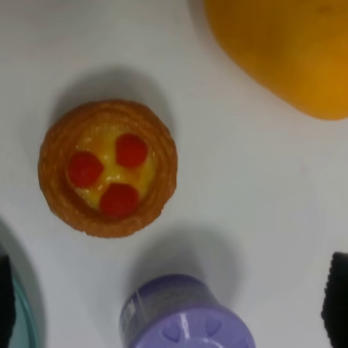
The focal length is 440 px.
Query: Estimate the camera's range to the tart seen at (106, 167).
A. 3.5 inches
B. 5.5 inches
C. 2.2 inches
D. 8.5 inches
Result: D
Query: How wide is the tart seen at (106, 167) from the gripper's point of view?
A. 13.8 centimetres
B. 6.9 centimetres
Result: B
